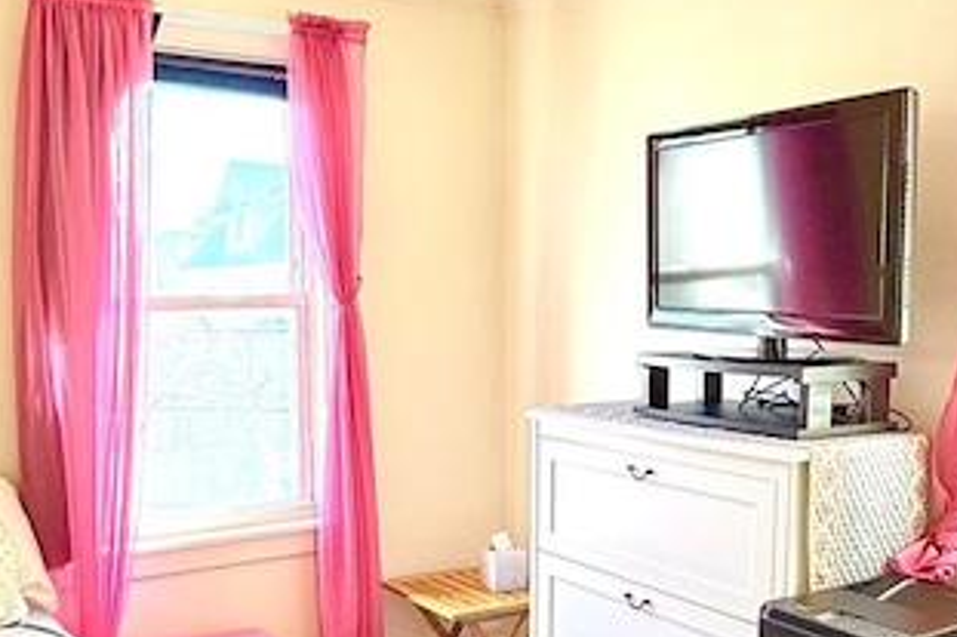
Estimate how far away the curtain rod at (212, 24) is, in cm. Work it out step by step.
Edge pixels: (156, 27), (285, 33)
Physical size ≈ 38.7 cm
Apparent size = sqrt((285 - 156)^2 + (33 - 27)^2) = 129 px
Focal length ≈ 1000 px
Distance from the camera = focal length * physical size / apparent size = 1000 * 38.7 / 129 = 300.0 cm
